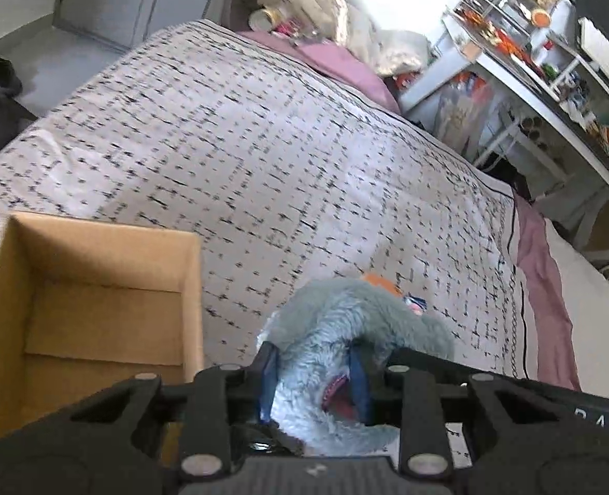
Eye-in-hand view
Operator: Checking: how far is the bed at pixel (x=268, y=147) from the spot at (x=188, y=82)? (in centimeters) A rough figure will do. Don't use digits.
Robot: seventeen centimetres
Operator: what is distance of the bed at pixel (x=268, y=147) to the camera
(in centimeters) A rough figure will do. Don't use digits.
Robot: fifty-three centimetres
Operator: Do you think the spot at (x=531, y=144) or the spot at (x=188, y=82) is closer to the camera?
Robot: the spot at (x=188, y=82)
